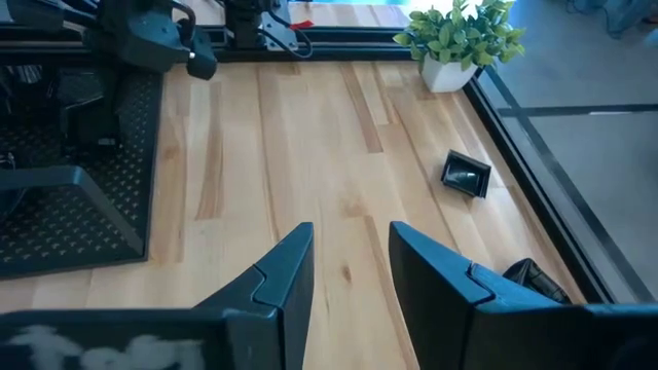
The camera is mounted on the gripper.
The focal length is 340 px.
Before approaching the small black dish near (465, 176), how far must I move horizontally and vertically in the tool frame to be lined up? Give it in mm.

right by 178; down by 97

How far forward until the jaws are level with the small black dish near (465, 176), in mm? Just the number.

337

